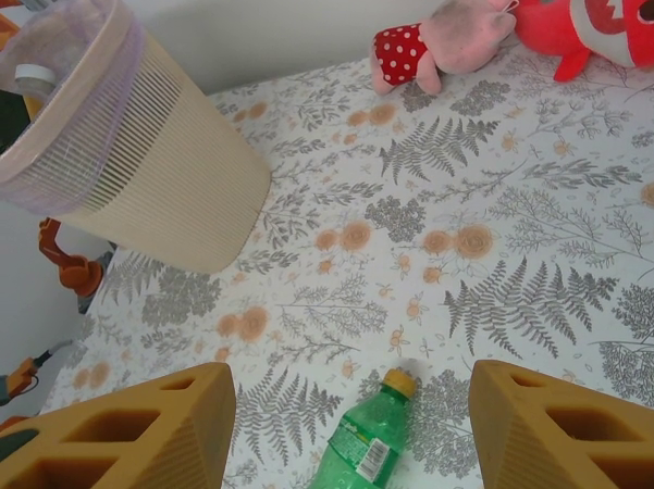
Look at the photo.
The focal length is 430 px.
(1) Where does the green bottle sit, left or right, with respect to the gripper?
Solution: Right
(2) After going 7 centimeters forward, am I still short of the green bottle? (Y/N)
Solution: Y
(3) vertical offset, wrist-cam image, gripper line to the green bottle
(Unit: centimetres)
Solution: Down by 25.0 centimeters
